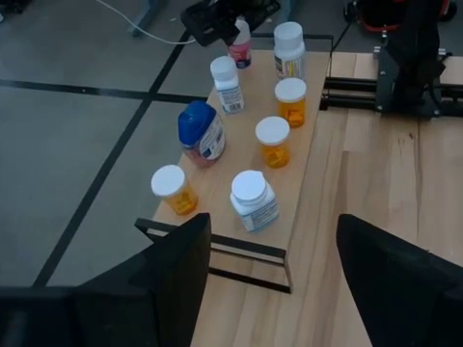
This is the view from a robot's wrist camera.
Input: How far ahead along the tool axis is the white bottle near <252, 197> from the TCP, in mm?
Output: 218 millimeters.
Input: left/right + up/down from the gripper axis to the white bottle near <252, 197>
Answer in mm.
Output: 10 millimeters left; 83 millimeters down.
